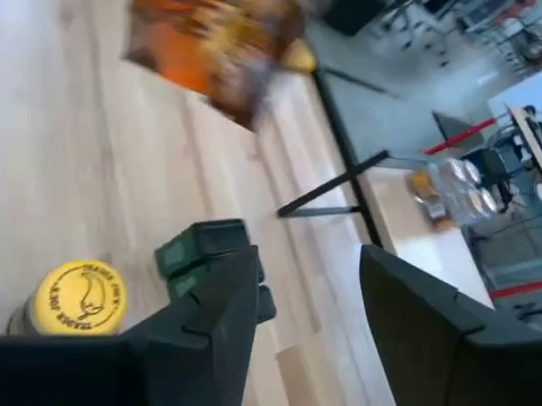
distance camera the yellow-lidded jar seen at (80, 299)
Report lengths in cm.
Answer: 20.8 cm
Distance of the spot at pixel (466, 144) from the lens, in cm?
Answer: 331.5 cm
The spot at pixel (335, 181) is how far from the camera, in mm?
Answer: 430 mm
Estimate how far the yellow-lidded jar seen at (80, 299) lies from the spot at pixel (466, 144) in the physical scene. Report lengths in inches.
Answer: 145.4 in
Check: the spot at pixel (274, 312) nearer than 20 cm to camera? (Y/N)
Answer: N
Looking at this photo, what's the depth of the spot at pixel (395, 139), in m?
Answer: 2.785 m
